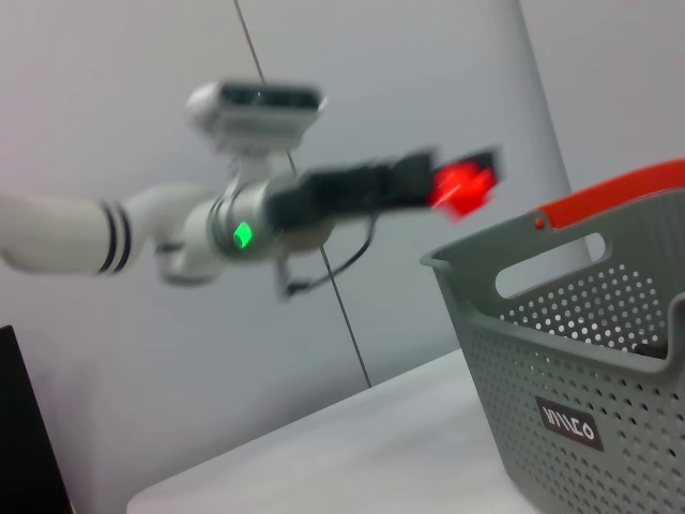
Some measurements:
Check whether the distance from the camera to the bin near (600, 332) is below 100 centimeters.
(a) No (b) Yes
b
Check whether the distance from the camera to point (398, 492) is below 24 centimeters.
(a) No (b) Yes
a
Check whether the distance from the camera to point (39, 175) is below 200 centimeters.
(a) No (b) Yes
b
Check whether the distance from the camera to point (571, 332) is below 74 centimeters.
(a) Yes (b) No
a
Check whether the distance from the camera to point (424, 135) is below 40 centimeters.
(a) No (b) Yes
a
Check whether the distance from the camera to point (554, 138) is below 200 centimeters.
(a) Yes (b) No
a
